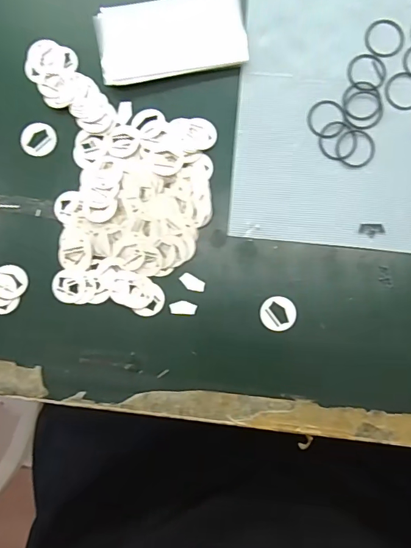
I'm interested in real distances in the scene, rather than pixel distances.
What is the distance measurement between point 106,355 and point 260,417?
0.090m

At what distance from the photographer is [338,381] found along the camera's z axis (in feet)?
0.758

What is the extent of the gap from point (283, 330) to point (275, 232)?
5.3cm

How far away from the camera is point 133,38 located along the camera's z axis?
0.241 meters

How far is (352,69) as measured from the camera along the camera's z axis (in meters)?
0.237

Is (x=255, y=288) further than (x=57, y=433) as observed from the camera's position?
No

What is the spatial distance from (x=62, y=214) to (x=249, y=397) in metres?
0.142

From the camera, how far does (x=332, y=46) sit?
0.782 ft

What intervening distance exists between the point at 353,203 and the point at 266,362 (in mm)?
98

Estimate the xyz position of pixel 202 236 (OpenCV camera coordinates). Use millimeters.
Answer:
(-1, -21, 238)

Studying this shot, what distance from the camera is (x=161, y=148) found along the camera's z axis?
9.24 inches

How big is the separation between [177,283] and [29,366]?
9.2 cm

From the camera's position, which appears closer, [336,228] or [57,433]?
[336,228]

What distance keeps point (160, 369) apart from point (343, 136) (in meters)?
0.161

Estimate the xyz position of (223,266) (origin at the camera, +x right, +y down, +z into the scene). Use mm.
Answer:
(10, -4, 236)

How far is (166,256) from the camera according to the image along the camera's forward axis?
0.234 metres

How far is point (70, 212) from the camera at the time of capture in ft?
0.783

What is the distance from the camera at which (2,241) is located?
0.793ft

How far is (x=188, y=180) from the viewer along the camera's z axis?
23.3 centimetres

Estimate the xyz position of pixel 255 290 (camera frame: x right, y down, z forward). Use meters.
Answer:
(0.027, 0.009, 0.235)

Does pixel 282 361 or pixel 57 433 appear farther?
pixel 57 433
